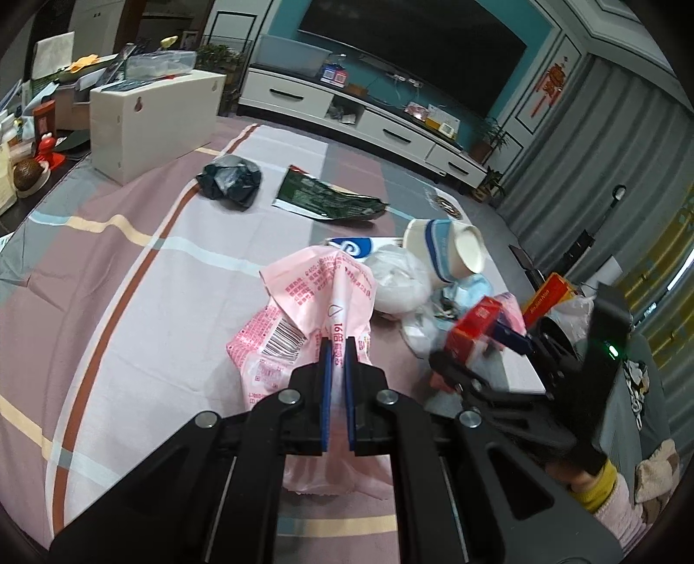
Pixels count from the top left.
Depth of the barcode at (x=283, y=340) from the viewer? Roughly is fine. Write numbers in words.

thirteen centimetres

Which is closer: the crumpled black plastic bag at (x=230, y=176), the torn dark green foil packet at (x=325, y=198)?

the crumpled black plastic bag

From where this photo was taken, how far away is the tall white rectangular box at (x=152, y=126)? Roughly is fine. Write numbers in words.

twenty-two centimetres

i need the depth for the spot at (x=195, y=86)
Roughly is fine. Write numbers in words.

twenty-four centimetres

